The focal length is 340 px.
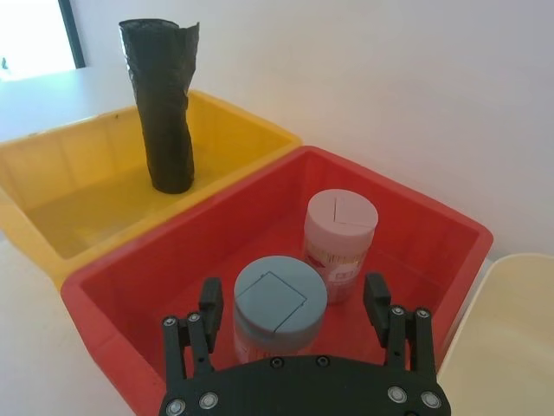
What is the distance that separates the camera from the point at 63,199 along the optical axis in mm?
339

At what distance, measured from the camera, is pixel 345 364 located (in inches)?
4.28

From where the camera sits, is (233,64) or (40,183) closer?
(40,183)

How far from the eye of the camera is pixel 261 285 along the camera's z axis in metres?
0.18

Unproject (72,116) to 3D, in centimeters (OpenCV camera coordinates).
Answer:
(-29.1, -12.9, 47.6)

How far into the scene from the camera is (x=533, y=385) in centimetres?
23.3

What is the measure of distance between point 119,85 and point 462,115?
0.52 metres

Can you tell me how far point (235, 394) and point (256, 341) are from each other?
67mm

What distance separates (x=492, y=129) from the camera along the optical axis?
28.5cm

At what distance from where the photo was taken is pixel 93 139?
339mm

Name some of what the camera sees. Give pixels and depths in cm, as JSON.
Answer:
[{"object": "plain black roll", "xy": [169, 104], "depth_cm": 29.7}, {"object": "blue-lidded jar", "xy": [279, 307], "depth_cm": 16.9}, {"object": "pink-lidded jar", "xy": [339, 235], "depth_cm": 21.8}]

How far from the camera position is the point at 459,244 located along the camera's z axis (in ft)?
0.87

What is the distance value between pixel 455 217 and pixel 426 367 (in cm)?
17.1

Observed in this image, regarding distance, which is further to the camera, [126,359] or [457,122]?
[457,122]

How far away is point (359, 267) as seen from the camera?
24.8 cm

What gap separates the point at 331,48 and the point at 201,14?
0.21 m

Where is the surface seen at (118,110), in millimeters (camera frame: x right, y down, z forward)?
(-166, -101, 349)

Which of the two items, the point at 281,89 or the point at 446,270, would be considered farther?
the point at 281,89
